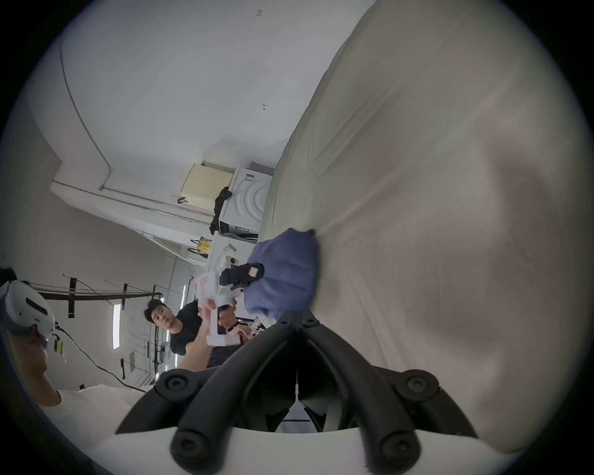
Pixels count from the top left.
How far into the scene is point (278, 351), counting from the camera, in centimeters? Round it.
7 centimeters
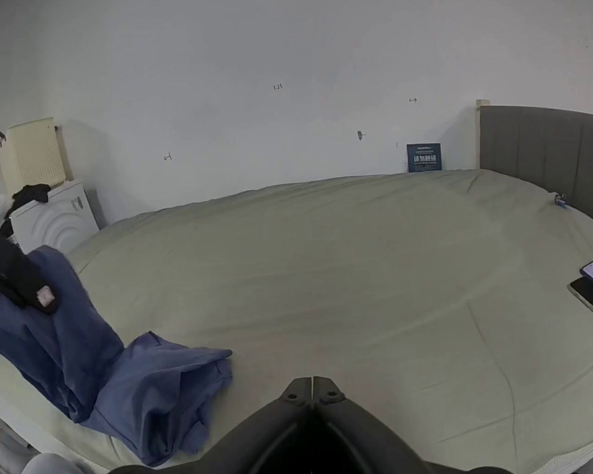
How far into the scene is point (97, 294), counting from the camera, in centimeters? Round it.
55 centimeters
